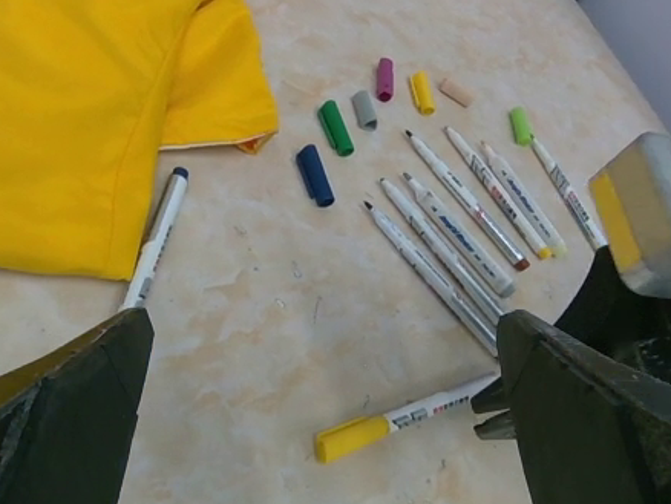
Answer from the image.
please estimate depth for the surface at [164, 216]
I need it in centimeters. Answer: It's roughly 30.1 centimetres from the lens.
Between the surface at [258, 333] and the surface at [665, 172], what's closest to the camera? Answer: The surface at [665, 172] is in front.
How far off is the surface at [250, 2] from whoever took this picture? I need it in centimeters. Answer: Its depth is about 44.8 centimetres.
Less than 71 centimetres from the camera: is that where the surface at [109, 72] is? Answer: Yes.
Tell which is farther away: the surface at [268, 26] or the surface at [13, 75]. Answer: That's the surface at [268, 26].
Please compute the straight-line distance between the surface at [13, 75] and the surface at [258, 333]. I need it in centimeters. Answer: 16.4 centimetres or so.
